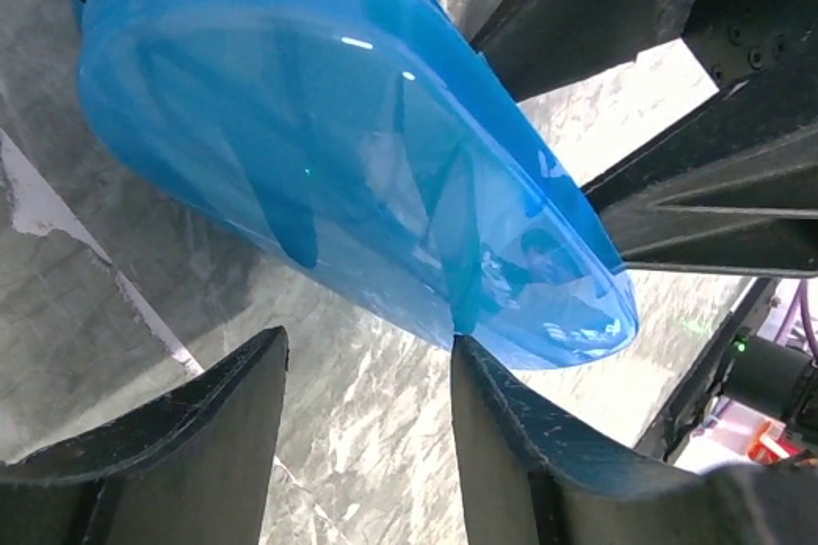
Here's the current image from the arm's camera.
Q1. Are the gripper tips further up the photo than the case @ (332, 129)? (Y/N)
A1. N

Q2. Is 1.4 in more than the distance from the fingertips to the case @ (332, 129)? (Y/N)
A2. N

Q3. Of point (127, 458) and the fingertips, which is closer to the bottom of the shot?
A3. point (127, 458)

